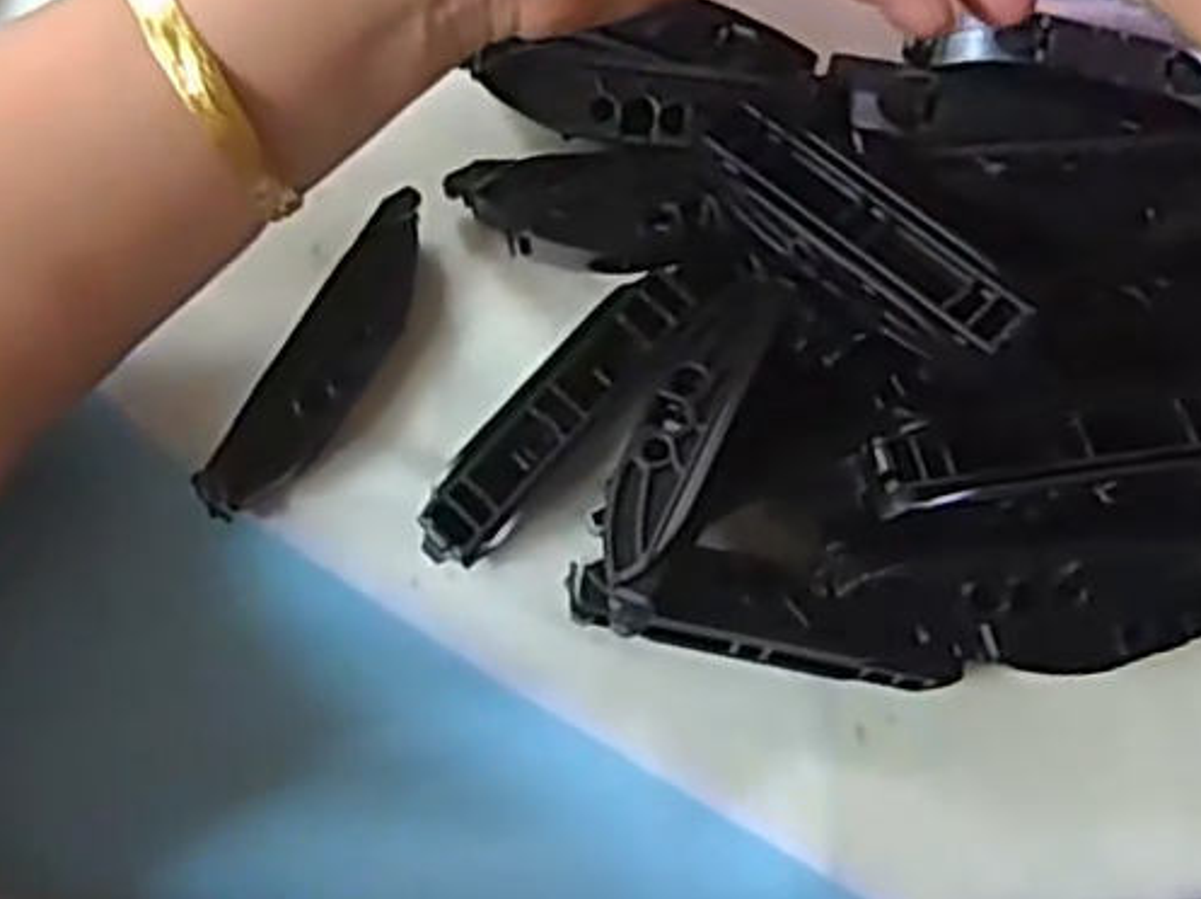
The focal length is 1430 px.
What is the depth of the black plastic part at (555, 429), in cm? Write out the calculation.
Opposite edges: (677, 266), (427, 557)
Actual size ≈ 8.1 cm
Size in pixels = √((677 − 427)² + (557 − 266)²) = 384 px
Distance from the camera = focal length × actual size ÷ size in pixels = 1430 × 8.1 ÷ 384 = 30.2 cm
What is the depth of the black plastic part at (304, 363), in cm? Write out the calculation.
Opposite edges: (420, 196), (209, 511)
Actual size ≈ 8.2 cm
Size in pixels = √((420 − 209)² + (511 − 196)²) = 379 px
Distance from the camera = focal length × actual size ÷ size in pixels = 1430 × 8.2 ÷ 379 = 30.9 cm
